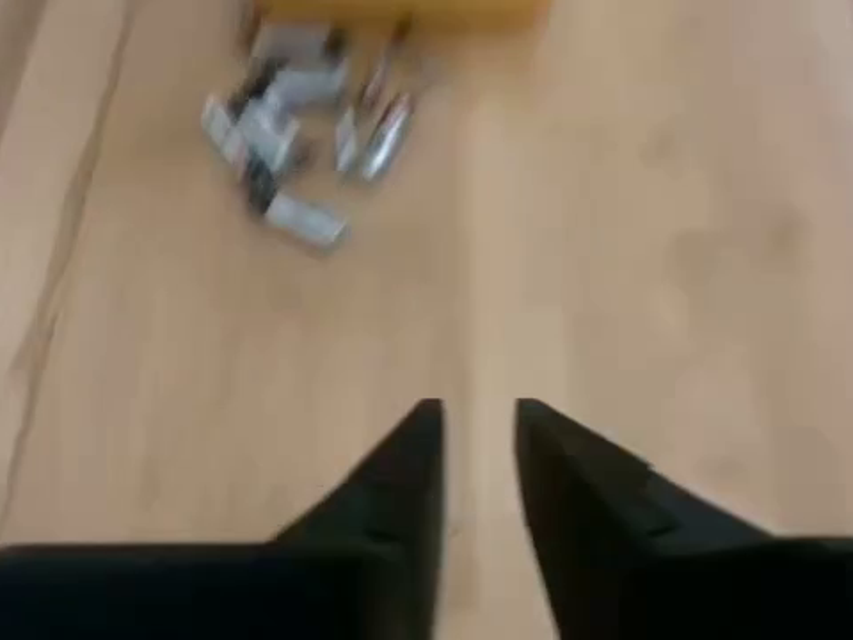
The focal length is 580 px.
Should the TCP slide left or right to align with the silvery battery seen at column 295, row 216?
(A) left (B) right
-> A
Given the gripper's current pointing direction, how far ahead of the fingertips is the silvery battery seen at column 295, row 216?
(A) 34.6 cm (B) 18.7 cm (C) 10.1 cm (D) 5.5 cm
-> B
